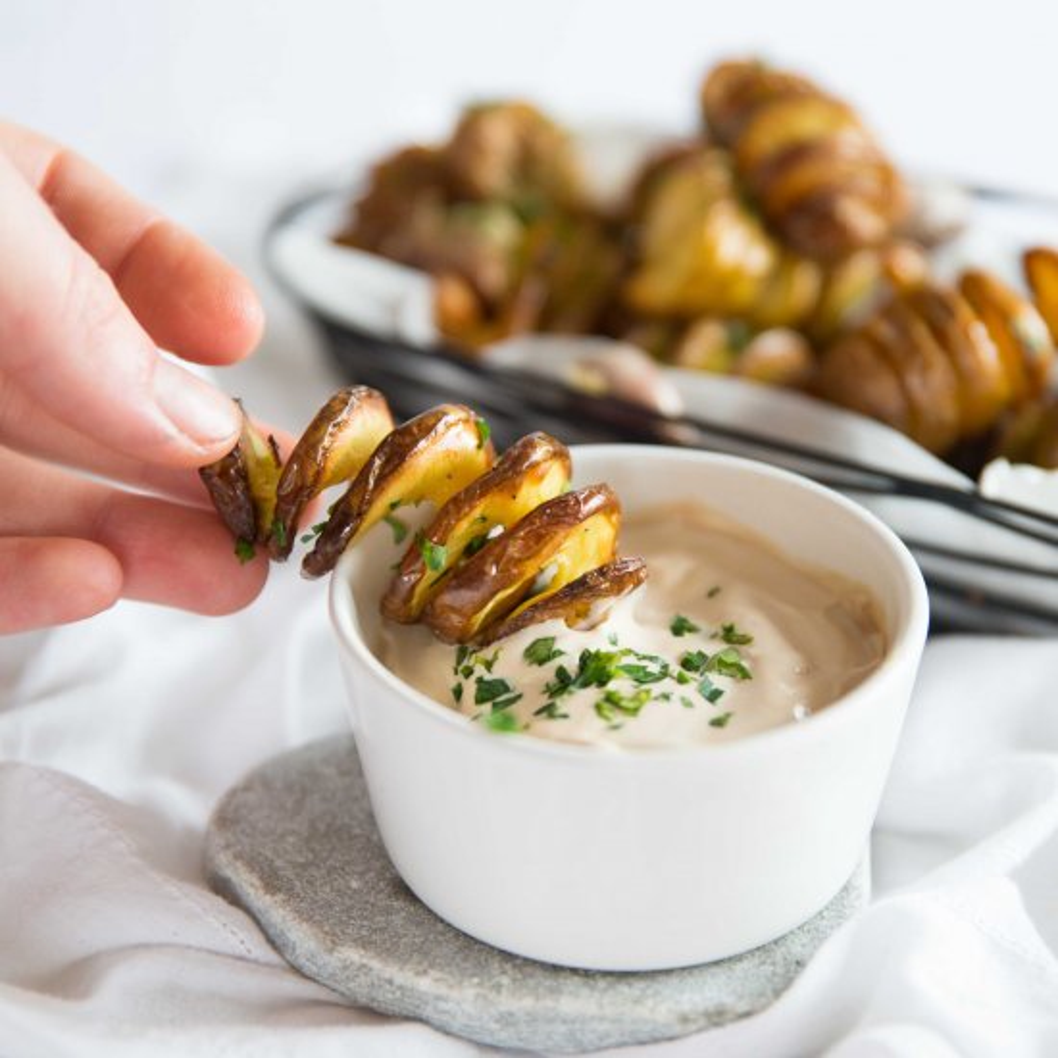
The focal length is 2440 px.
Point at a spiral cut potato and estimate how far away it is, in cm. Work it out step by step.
Location: (470, 533)
Opposite edges: (204, 468), (643, 576)
Apparent size = sqrt((643 - 204)^2 + (576 - 468)^2) = 452 px
Physical size: about 6.8 cm
Distance from the camera = focal length * physical size / apparent size = 2440 * 6.8 / 452 = 36.7 cm
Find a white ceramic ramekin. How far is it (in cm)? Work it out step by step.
Location: (643, 808)
Opposite edges: (401, 872), (920, 641)
Apparent size = sqrt((920 - 401)^2 + (872 - 641)^2) = 568 px
Physical size: about 8.2 cm
Distance from the camera = focal length * physical size / apparent size = 2440 * 8.2 / 568 = 35.2 cm
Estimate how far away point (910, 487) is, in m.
0.45
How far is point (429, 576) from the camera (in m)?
0.37
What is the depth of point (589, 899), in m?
0.35
